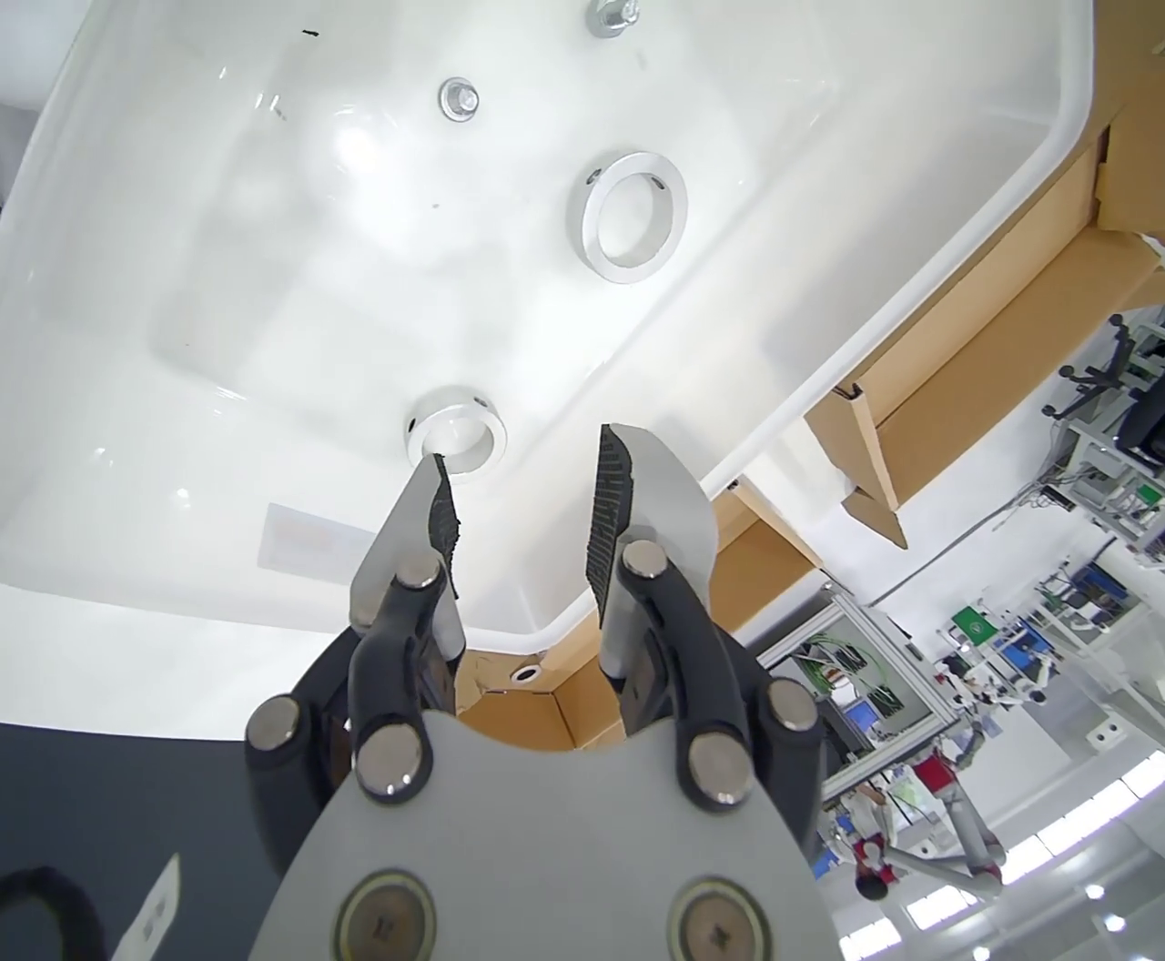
Query: Would the smaller metal collar at (460,429) go between two walls 3 centimeters apart?
Result: No.
Query: How far is the shallow white tray at (136,473) away from the smaller metal collar at (460,429)?
Result: About 14.0 centimeters.
